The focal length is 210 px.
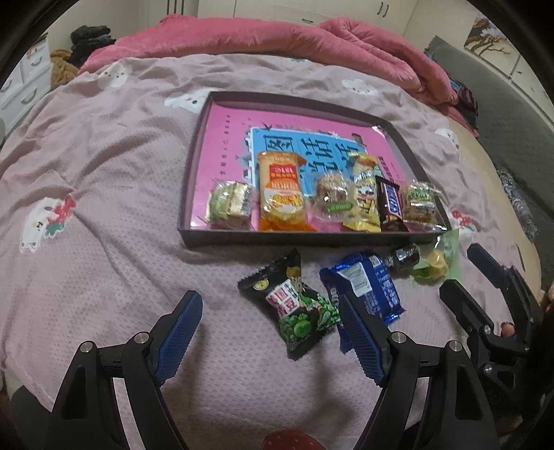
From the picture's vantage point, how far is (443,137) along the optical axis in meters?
0.343

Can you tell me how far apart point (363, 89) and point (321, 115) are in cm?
23.4

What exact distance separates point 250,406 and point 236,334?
5.8 centimetres

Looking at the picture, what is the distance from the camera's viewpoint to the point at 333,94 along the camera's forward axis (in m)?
0.327

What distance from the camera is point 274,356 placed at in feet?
0.454

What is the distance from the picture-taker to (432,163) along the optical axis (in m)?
0.294

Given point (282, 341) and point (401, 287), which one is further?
point (401, 287)

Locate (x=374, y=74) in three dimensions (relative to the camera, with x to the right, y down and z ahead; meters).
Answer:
(0.373, -0.593, 0.547)

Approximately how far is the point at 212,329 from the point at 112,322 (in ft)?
0.271

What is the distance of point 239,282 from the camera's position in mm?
155

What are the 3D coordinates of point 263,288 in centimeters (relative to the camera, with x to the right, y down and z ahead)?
(-0.7, 3.6, 14.7)

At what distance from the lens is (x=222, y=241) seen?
158 millimetres

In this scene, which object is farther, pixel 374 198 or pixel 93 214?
pixel 374 198

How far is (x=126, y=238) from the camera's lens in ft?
0.453

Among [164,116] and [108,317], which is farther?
[164,116]

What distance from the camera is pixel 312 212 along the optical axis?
202 millimetres

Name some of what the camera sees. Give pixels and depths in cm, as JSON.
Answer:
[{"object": "tray", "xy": [298, 239], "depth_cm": 16.4}, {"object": "green pea packet", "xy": [294, 308], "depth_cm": 13.8}]

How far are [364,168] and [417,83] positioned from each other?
0.875 m
